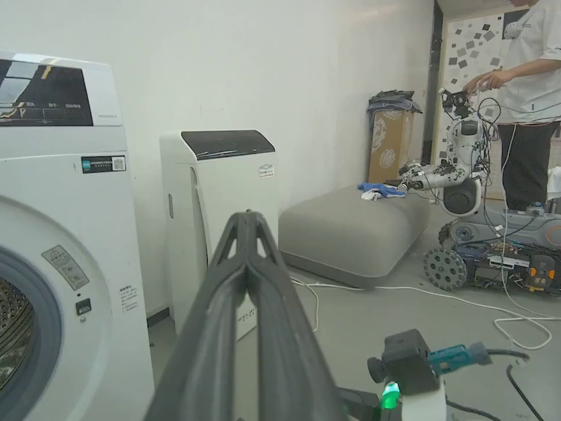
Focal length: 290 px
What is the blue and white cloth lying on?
The grey cushioned seat.
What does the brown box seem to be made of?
It seems to be made of cardboard.
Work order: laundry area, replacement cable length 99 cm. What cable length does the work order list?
The work order lists a cable length of 99 cm.
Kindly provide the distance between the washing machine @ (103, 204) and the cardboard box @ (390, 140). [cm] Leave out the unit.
210.4
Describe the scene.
An indoor room with white walls has a white front-loading washing machine on the left and a tall white appliance with a dark top beside it. A low grey cushioned seat sits further back, near a brown box. On the right, a person stands by a wheeled robot with an arm, and cables run across the floor.
